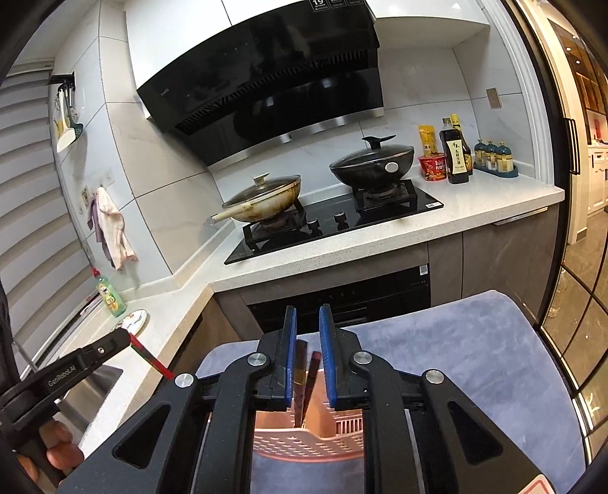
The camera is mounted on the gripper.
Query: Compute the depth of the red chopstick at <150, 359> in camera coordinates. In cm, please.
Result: Around 18.1 cm.
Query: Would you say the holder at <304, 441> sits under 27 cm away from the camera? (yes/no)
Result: yes
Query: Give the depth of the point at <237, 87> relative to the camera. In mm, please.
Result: I'd estimate 663 mm.
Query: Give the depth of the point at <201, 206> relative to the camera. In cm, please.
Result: Estimated at 99.5 cm.
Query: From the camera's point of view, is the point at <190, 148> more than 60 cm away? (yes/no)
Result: yes
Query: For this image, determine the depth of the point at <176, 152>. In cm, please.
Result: Around 85.2 cm.
